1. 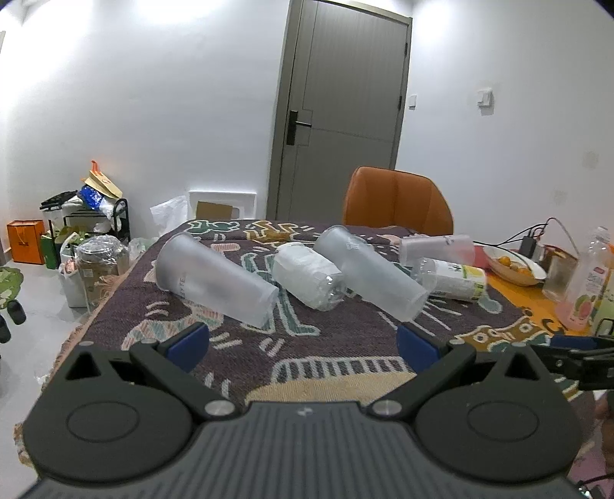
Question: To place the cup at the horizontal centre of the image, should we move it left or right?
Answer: right

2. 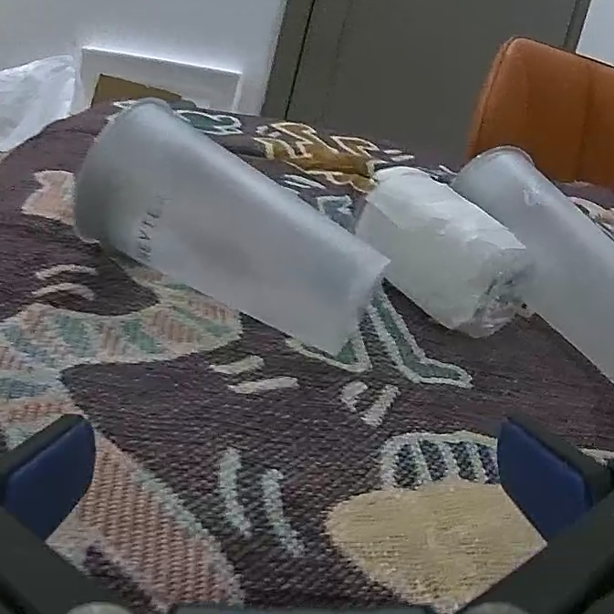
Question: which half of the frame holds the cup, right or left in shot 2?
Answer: left

